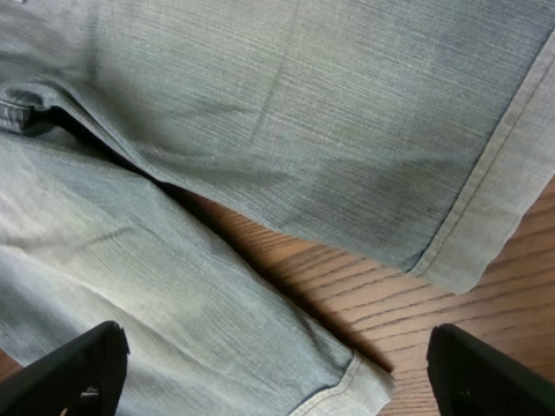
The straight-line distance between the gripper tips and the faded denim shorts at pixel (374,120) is 0.149 m.
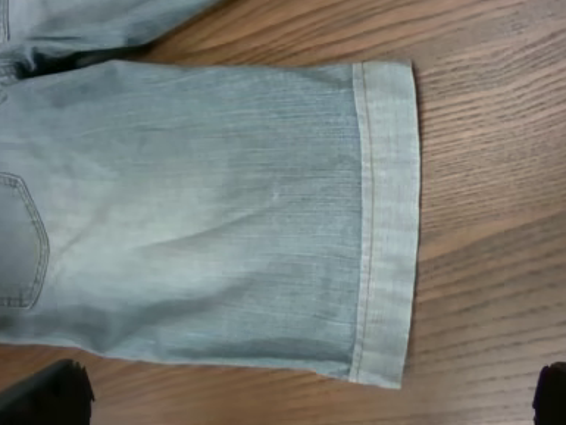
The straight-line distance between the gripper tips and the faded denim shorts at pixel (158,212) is 0.298 m.
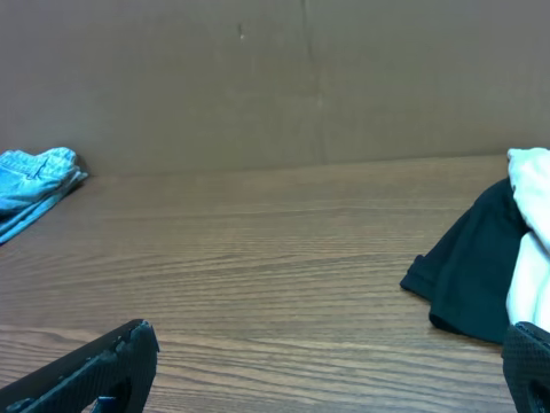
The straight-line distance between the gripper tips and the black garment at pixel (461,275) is 0.272 m.
